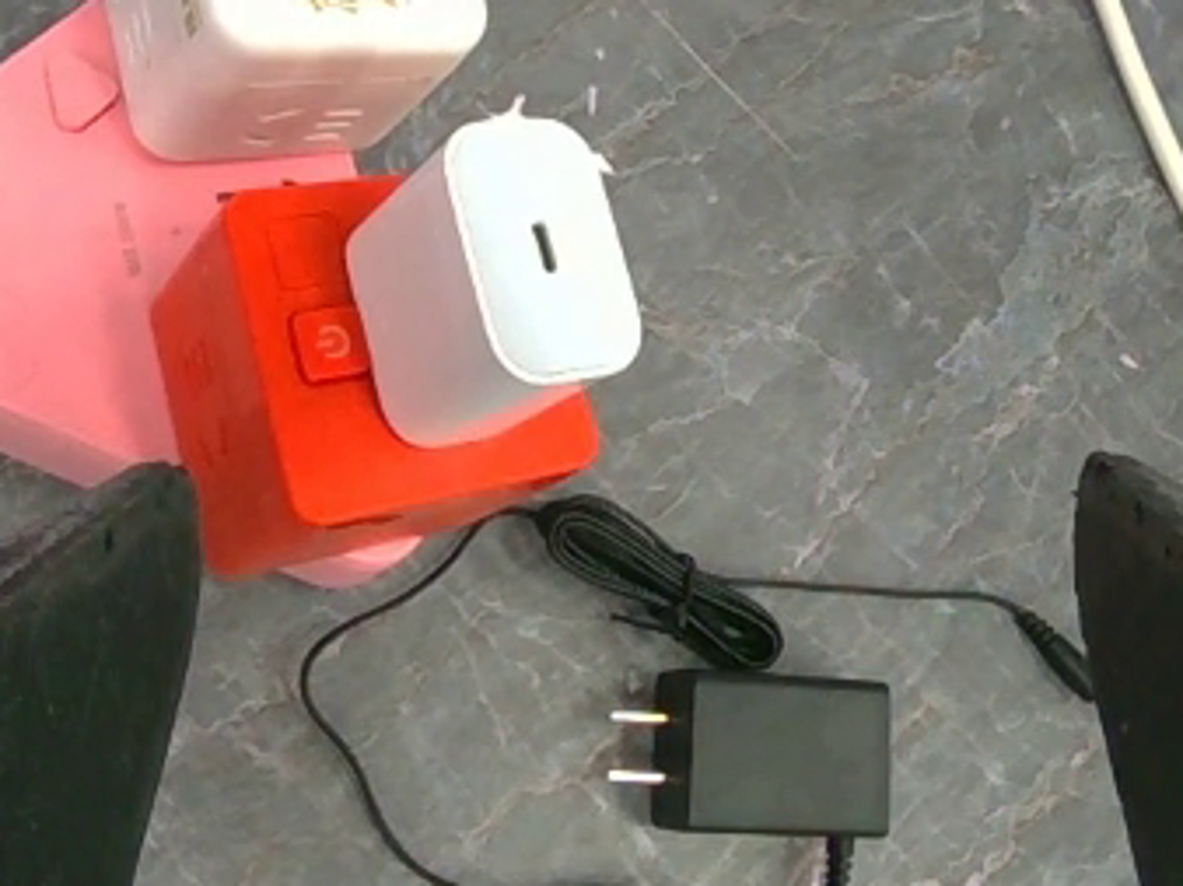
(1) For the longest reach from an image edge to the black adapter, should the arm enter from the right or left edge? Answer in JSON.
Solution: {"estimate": "left"}
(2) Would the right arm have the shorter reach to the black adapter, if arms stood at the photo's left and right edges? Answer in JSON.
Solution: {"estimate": "yes"}
